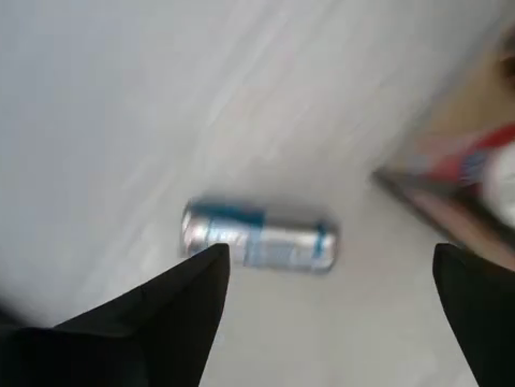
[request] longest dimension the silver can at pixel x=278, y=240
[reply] 0.144 m
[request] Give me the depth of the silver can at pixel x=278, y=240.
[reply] 0.309 m
